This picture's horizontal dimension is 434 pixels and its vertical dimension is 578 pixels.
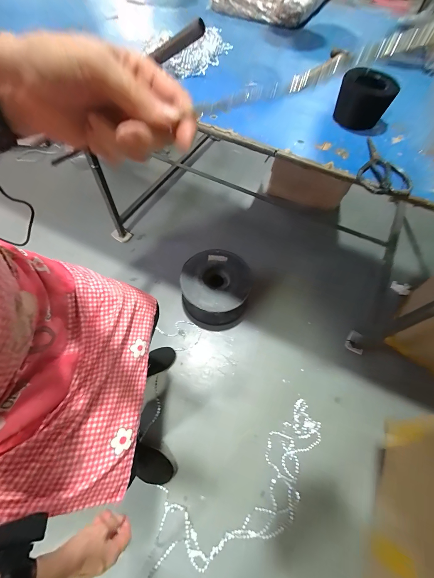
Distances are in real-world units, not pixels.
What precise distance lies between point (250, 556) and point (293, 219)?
1.434 meters

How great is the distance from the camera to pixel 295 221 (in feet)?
4.717

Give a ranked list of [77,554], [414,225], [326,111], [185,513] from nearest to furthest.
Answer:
[77,554] → [326,111] → [185,513] → [414,225]

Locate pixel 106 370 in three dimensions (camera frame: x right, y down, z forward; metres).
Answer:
(-0.205, 0.151, 0.466)

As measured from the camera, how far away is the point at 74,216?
139.3 centimetres

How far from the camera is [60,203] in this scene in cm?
136.4

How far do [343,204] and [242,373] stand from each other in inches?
43.23

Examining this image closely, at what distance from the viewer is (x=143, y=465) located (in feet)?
2.647

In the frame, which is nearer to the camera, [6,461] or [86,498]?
[6,461]

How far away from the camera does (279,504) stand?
0.799 m

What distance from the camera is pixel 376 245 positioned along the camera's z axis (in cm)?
127.2

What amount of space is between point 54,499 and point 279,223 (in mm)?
1433

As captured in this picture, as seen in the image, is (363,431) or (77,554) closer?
(77,554)

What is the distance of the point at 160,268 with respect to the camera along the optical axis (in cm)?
130.6

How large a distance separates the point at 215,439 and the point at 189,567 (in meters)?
0.322

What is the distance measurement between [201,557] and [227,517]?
11.5cm

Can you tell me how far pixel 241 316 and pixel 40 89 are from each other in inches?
39.37

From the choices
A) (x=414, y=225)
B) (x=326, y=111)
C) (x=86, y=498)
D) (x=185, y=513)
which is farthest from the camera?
(x=414, y=225)

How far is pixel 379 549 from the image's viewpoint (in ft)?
2.410

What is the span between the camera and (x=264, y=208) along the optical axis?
4.815 feet

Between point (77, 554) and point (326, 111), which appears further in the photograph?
point (326, 111)

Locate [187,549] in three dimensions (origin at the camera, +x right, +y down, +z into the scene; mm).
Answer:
(-86, 766, 739)

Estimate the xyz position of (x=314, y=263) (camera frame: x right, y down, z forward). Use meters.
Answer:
(0.555, -0.142, 1.426)
